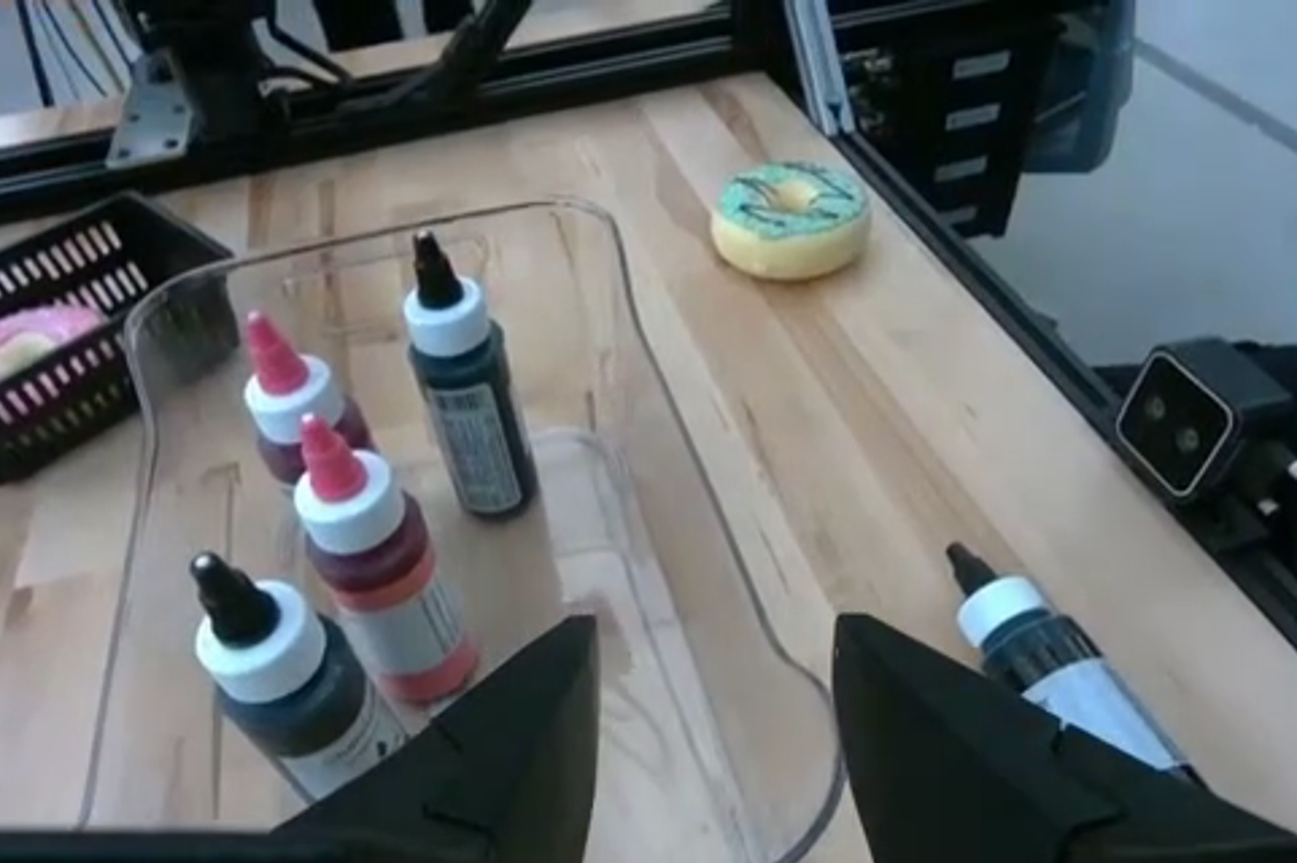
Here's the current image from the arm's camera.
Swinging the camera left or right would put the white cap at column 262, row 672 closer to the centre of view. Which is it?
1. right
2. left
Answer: 2
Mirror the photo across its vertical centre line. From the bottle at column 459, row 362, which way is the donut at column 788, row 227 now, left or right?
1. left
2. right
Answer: 1
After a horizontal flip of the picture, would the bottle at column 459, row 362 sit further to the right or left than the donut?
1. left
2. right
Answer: 2
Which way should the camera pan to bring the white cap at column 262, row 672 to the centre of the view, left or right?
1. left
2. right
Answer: 1
